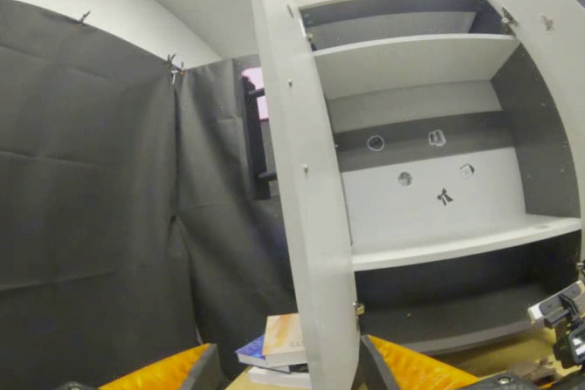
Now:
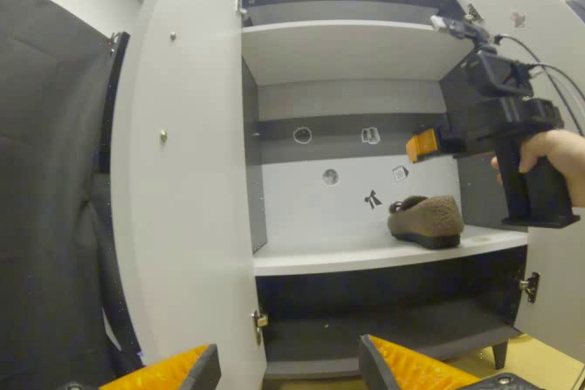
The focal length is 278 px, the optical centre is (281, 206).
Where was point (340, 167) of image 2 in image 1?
[412, 169]
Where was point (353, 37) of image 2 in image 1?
[408, 51]
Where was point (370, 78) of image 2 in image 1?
[428, 83]
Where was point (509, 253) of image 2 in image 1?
[566, 238]
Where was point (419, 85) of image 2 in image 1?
[473, 86]
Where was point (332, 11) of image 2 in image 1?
[381, 23]
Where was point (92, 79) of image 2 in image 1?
[161, 102]
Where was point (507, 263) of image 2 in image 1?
[565, 247]
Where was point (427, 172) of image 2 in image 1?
[491, 168]
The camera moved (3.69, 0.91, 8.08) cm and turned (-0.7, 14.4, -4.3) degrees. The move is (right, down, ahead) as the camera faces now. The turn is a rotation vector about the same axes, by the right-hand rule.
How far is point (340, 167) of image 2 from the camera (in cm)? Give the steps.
In image 1: (412, 169)
Lens distortion: too large to triangulate
Estimated depth ≈ 64.0 cm
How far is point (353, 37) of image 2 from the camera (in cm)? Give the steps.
In image 1: (408, 51)
Lens distortion: too large to triangulate
Estimated depth ≈ 45.0 cm
